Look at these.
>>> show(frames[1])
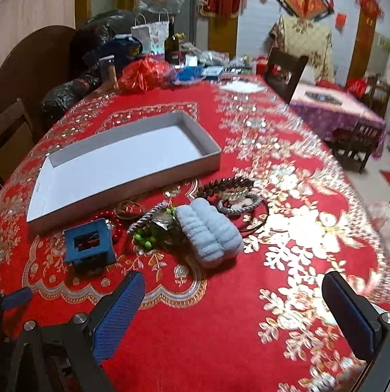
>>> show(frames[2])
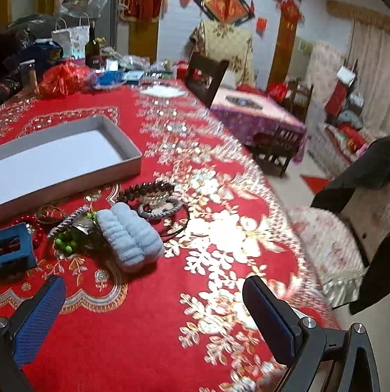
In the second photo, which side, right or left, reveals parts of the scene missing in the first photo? Right.
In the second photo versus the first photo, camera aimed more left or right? Right.
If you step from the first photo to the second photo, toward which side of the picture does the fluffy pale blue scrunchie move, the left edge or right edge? Left edge.
